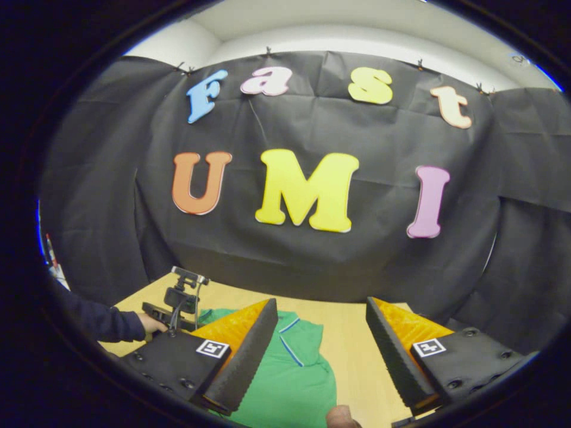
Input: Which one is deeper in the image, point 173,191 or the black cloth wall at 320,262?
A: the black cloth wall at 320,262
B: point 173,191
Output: B
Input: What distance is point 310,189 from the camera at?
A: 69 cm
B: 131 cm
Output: A
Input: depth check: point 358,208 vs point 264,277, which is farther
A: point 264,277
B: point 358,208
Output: A
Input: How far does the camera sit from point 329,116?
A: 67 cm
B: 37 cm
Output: A
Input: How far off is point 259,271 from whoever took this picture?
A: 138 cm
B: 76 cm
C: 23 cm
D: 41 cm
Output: B
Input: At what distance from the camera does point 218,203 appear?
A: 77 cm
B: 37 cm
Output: A
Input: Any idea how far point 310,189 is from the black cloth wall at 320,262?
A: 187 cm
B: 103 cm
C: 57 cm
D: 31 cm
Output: D
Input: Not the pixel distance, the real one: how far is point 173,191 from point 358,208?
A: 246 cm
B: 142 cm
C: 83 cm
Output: C
